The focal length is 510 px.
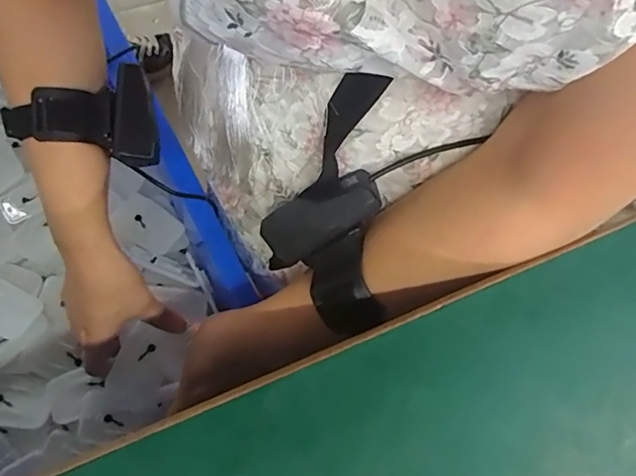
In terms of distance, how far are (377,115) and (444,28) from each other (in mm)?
88

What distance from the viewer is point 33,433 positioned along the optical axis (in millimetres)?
408

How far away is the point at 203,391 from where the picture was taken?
365mm

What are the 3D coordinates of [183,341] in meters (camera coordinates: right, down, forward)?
(-0.115, 0.089, 0.429)

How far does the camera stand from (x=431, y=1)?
0.20 m

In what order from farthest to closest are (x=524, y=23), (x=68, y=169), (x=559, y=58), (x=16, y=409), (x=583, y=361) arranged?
1. (x=583, y=361)
2. (x=16, y=409)
3. (x=68, y=169)
4. (x=559, y=58)
5. (x=524, y=23)

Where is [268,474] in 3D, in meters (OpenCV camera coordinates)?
(-0.048, 0.228, 0.488)

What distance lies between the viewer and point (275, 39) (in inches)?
8.47

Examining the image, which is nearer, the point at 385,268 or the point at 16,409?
the point at 385,268

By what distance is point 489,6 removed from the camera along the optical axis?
0.18m

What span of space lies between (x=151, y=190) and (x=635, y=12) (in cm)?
43.4

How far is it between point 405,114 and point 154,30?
1009mm

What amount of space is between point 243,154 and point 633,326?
38.7cm

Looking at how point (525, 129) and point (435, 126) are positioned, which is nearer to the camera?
point (525, 129)

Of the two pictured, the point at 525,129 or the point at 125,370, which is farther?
the point at 125,370

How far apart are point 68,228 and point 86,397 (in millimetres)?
164

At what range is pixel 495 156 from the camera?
10.54 inches

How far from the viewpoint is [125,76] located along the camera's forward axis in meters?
0.35

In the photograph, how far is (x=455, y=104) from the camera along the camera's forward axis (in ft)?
0.93

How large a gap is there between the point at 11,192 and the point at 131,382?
0.748ft

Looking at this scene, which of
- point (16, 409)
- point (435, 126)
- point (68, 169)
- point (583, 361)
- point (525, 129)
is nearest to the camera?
point (525, 129)

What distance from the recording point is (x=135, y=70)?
35.9 cm

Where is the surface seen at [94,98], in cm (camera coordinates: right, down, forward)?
(-15.6, -9.7, 34.4)
